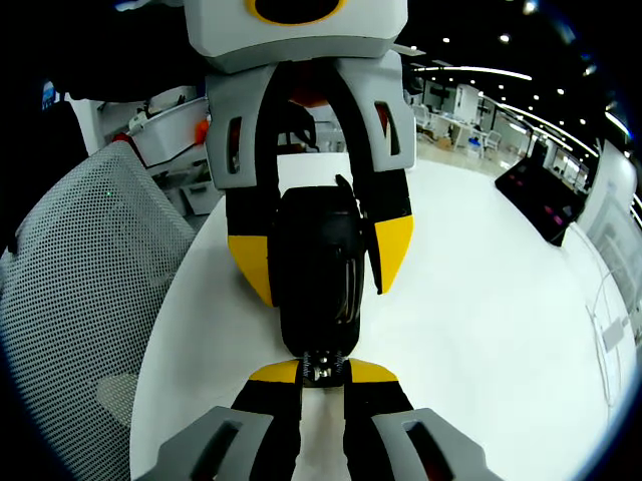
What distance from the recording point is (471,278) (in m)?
0.177

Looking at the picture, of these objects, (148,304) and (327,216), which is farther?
(148,304)

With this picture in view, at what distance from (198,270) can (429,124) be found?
13.237 feet

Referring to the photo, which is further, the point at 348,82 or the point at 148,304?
the point at 148,304

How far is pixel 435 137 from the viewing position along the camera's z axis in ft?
9.451

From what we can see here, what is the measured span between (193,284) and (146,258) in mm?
71

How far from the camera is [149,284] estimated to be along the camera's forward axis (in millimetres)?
167

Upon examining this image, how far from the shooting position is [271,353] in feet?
0.430

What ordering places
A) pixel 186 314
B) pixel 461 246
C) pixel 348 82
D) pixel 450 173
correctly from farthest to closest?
1. pixel 450 173
2. pixel 461 246
3. pixel 186 314
4. pixel 348 82

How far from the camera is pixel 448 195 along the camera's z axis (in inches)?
11.87

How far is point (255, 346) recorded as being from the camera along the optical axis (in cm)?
13.4

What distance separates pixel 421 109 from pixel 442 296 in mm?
3985

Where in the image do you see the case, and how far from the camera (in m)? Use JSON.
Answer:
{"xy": [316, 266], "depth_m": 0.096}

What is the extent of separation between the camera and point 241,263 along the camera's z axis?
0.110 meters

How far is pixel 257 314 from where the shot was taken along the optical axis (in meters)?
0.153

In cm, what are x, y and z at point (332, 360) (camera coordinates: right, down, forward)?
(0.5, 6.1, 11.2)

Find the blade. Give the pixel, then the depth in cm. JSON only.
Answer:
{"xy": [321, 367], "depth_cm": 10.9}

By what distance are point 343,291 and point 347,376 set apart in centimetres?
4.3

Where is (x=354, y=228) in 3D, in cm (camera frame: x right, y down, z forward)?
(1.5, -1.2, 10.0)
